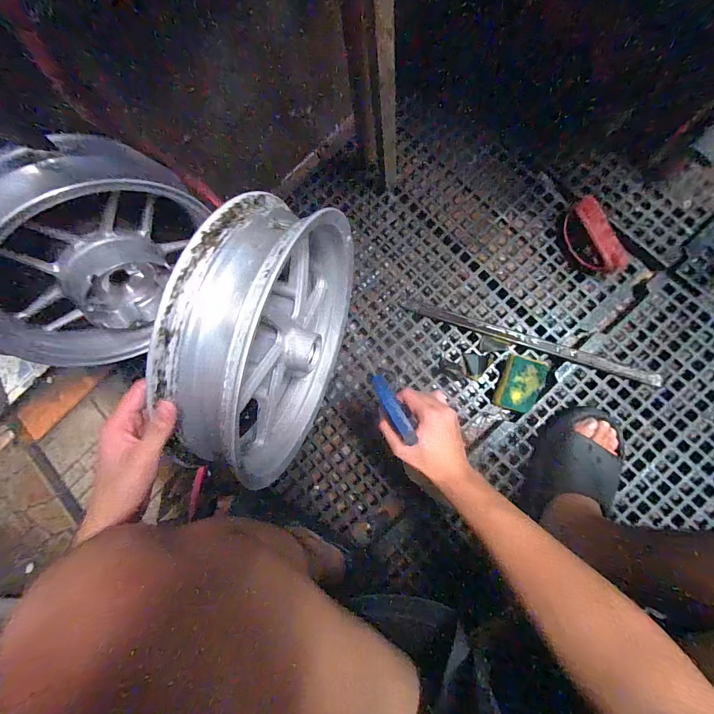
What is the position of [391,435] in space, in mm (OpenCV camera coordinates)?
(43, 99, 429)

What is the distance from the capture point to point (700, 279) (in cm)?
63.4

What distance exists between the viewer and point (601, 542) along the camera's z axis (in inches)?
20.01

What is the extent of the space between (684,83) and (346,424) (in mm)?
820

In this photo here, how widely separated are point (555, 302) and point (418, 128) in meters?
0.447

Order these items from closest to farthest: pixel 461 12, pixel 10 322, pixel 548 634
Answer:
pixel 548 634 < pixel 10 322 < pixel 461 12

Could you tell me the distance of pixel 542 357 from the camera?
0.642 meters

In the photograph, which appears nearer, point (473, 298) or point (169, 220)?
point (169, 220)

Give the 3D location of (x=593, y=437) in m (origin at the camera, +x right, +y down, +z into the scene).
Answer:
(0.399, 0.135, 0.577)

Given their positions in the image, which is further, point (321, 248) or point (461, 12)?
point (461, 12)

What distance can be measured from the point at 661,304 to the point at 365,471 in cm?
63.4

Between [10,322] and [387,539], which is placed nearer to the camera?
[10,322]

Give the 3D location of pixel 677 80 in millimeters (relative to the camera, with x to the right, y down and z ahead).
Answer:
(529, -455, 562)

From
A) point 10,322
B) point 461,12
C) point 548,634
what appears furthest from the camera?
point 461,12

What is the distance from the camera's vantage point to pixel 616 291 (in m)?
0.638

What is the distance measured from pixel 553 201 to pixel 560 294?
7.23 inches

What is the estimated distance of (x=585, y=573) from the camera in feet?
0.981

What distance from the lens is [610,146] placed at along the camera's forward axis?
2.088 feet

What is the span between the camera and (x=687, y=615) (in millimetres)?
411

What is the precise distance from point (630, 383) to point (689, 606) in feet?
1.110

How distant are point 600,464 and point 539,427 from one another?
0.345 ft

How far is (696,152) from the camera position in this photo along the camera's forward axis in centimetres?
60.8

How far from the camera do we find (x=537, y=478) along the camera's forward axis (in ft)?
1.958
